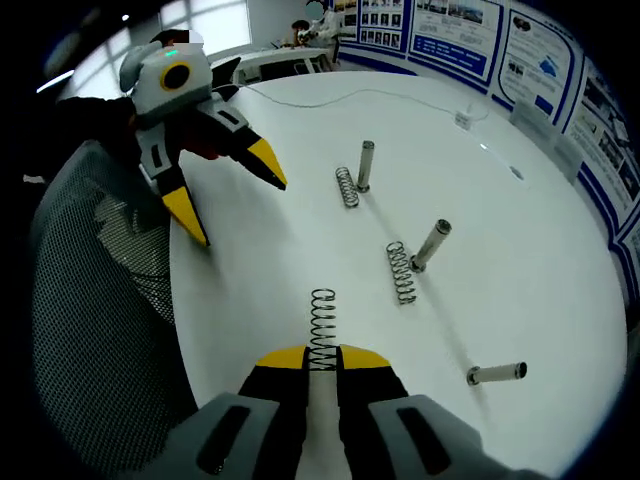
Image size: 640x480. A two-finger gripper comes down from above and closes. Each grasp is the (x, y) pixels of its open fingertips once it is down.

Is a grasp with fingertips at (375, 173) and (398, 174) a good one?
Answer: No

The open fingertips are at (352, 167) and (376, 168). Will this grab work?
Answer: Yes

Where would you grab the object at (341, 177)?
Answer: [[343, 167], [379, 161]]

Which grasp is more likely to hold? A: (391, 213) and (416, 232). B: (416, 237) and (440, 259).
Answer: B

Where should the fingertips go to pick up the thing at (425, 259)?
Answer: [[406, 227], [449, 271]]

